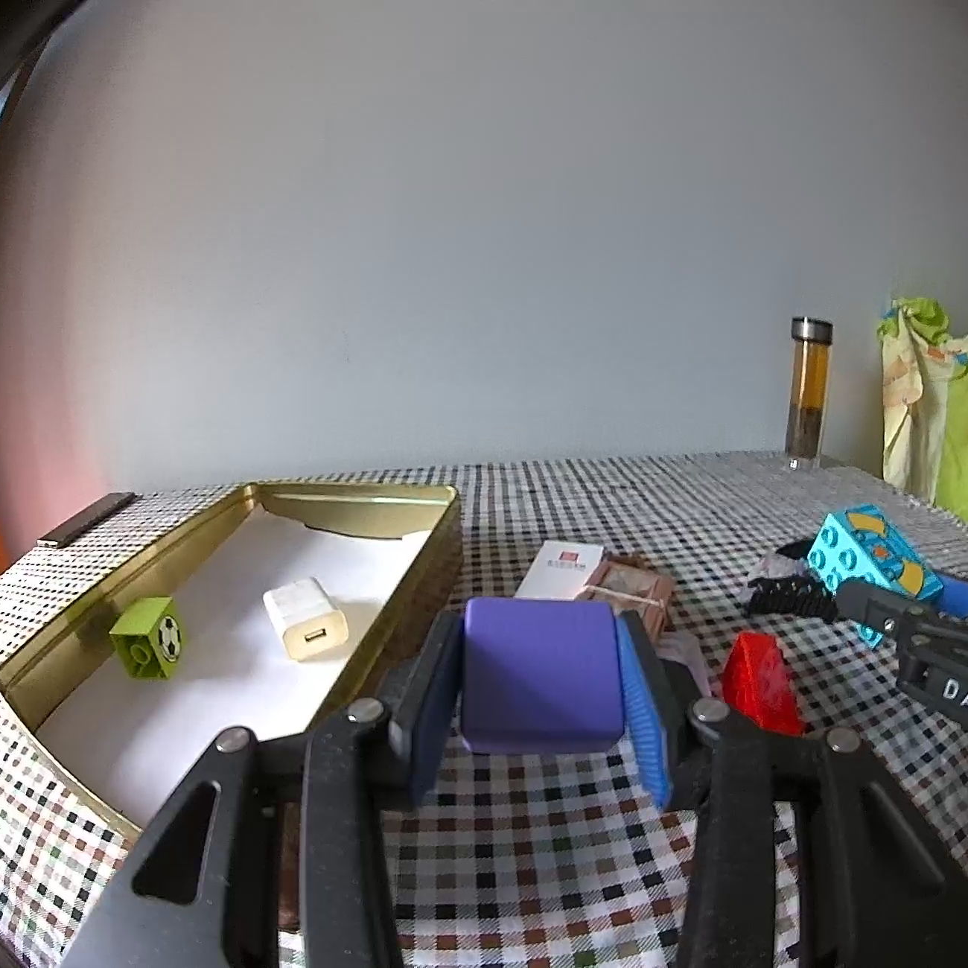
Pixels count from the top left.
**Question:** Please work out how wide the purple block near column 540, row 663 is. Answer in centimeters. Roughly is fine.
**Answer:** 4 cm

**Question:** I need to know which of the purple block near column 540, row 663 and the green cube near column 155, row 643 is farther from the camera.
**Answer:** the green cube

